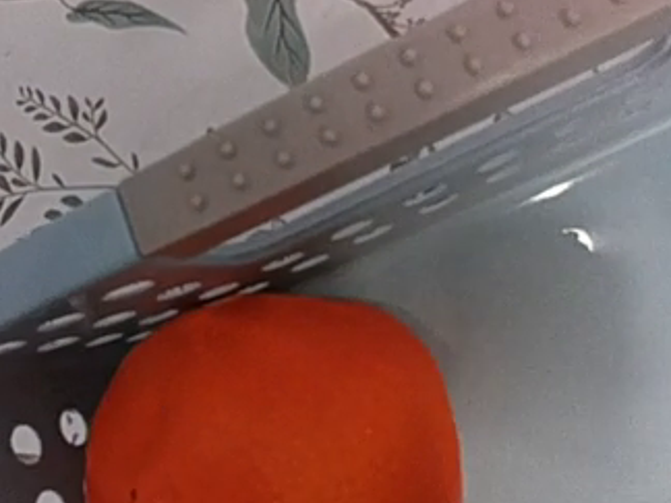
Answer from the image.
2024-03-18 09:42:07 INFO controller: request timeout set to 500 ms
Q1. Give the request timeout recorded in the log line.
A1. 500 ms

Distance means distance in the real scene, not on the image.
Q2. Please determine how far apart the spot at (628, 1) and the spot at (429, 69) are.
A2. 1.0 in or so.

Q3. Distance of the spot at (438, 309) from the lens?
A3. Its depth is about 6.3 in.

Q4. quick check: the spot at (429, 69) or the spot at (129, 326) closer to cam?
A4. The nearer one is the spot at (429, 69).

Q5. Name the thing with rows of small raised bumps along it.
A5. A beige handle grip

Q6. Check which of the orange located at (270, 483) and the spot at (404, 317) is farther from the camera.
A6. That's the spot at (404, 317).

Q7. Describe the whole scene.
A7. A bright orange-red, rounded object sits in a smooth grey-blue container whose side is perforated with holes. A beige, bumpy grip runs along the container's rim. Behind it is a pale surface printed with leaves and sprigs.

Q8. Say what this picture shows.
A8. A close-up of a rounded orange-red object inside a grey-blue container with holes in its side, resting on a leaf-patterned surface.

